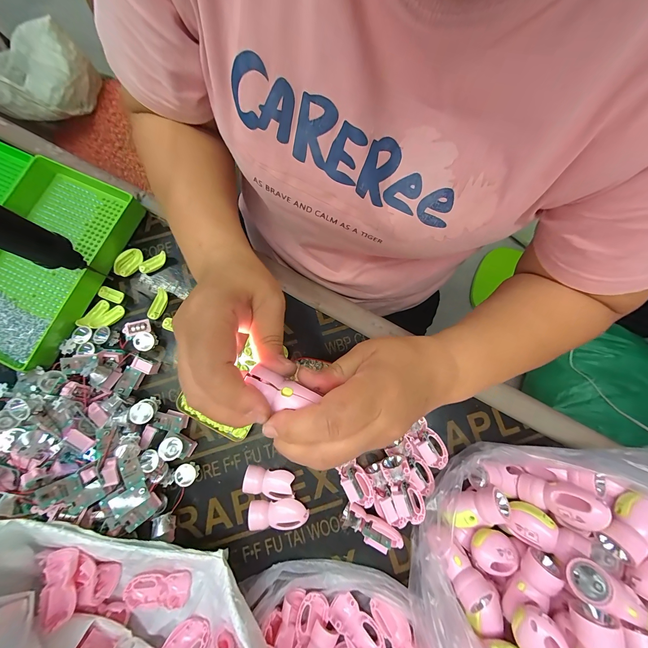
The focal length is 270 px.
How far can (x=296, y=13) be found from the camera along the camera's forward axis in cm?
15.6

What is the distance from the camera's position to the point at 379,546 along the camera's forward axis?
0.964ft

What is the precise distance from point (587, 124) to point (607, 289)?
148 millimetres

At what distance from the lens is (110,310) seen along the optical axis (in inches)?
14.01

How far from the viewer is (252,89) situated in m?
0.185

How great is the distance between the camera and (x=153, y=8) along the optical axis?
182mm

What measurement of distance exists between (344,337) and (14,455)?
0.371 metres

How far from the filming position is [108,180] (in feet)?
1.270

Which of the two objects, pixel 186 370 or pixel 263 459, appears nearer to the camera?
pixel 186 370

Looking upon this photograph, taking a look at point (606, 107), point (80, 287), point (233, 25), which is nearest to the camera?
point (606, 107)

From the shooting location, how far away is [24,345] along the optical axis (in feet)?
1.073

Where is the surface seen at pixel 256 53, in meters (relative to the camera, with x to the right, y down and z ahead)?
(-0.043, -0.171, 0.173)

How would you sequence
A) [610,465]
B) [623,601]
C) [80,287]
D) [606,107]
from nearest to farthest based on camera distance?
1. [606,107]
2. [623,601]
3. [610,465]
4. [80,287]

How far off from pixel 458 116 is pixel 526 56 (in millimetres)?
38

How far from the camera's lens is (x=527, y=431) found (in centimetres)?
33.6

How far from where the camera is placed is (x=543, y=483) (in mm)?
278

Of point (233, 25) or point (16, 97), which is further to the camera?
point (16, 97)

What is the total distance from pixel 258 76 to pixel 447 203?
0.511 feet

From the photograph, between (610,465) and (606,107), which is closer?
(606,107)

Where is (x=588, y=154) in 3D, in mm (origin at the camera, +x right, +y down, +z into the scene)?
(158, -101, 163)

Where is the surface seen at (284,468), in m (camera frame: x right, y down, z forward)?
(-0.047, 0.172, 0.325)

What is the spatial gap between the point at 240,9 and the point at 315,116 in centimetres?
6.6

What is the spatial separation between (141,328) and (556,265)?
455mm
